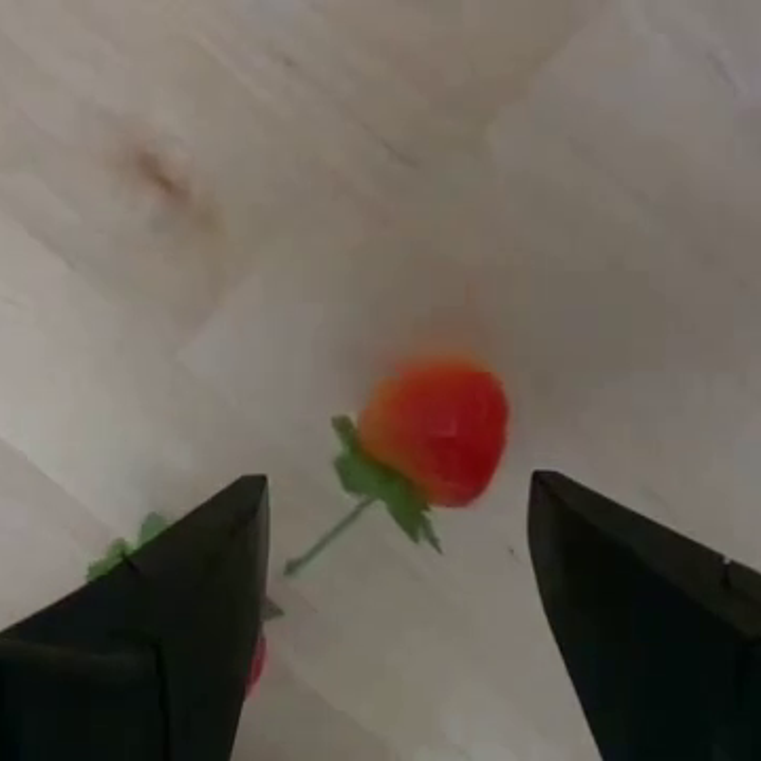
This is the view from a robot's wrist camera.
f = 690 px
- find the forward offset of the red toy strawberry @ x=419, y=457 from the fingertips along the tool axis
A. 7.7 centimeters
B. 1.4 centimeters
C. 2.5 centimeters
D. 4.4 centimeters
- B
